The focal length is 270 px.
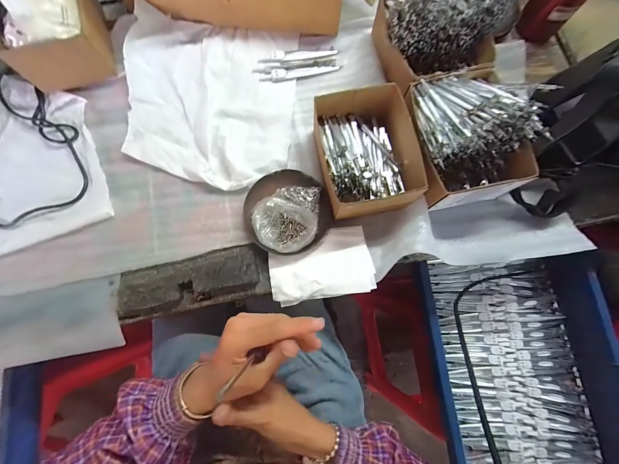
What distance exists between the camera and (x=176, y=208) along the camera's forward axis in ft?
1.264

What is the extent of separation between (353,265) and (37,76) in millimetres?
528

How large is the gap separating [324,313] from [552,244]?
32.5cm

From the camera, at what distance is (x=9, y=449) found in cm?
40.6

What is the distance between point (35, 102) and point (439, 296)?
28.93 inches

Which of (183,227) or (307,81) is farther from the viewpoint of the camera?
(307,81)

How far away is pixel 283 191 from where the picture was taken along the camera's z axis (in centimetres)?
36.4

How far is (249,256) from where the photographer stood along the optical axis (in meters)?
0.357

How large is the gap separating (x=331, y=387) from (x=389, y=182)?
1.021ft

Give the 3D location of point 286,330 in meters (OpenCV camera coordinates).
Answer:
(-0.021, 0.089, 0.242)

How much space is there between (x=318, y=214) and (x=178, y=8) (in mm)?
397

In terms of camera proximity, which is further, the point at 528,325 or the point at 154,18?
the point at 528,325

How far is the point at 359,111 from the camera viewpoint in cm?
38.9

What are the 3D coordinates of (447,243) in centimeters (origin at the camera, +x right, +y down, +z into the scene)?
(18.5, 1.5, 36.2)

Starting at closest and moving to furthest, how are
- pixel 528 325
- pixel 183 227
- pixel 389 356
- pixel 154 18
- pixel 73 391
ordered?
pixel 183 227 < pixel 154 18 < pixel 528 325 < pixel 73 391 < pixel 389 356

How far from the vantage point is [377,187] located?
14.56 inches

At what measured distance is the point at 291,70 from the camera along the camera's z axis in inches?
16.76

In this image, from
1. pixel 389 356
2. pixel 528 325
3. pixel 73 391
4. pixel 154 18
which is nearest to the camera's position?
pixel 154 18

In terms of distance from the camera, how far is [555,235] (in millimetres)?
357

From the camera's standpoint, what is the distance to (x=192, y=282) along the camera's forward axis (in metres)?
0.348

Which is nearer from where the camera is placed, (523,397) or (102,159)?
(102,159)

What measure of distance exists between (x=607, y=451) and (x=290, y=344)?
616 millimetres

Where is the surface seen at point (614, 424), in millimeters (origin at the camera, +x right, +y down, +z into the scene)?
(490, 310, 433)
